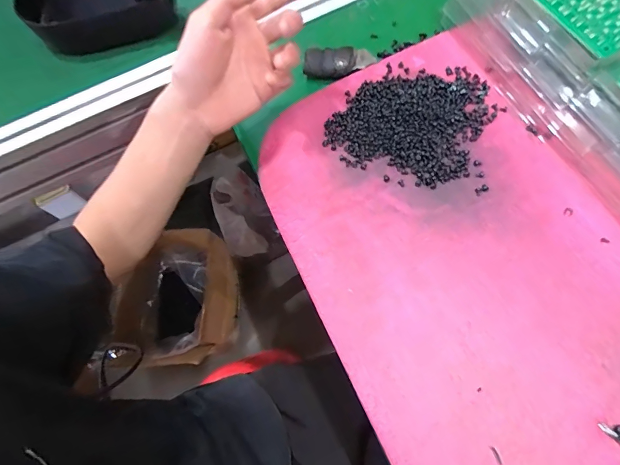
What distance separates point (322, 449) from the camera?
1.408ft

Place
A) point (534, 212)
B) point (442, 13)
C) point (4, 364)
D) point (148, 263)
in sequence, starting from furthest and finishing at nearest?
point (148, 263)
point (442, 13)
point (534, 212)
point (4, 364)

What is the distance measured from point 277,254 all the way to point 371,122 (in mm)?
841

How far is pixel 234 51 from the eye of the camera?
320mm

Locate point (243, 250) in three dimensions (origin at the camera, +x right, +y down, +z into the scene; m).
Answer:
(-0.177, 0.048, 1.013)

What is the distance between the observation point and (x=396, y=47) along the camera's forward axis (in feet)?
1.320

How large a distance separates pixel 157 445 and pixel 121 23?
0.465m

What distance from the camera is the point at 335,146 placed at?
1.190 ft

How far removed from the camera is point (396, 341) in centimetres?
29.3

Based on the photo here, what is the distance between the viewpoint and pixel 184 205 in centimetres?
157.9

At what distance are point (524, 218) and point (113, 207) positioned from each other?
1.217ft

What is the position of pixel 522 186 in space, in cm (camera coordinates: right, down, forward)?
(18.1, -3.9, 32.7)

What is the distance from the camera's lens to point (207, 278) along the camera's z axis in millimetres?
984

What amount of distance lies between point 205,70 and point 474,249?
0.849 ft

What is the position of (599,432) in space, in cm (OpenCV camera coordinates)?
(19.4, 13.4, 25.8)

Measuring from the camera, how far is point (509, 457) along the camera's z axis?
0.259 meters

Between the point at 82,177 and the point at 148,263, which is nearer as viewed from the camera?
the point at 82,177

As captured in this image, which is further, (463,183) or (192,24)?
(463,183)

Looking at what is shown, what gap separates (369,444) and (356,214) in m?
0.264

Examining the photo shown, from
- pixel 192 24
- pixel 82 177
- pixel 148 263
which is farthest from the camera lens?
pixel 148 263

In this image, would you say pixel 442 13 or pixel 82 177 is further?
pixel 82 177

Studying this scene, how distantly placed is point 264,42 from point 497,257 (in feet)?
0.876

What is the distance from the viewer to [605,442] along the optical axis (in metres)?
0.255
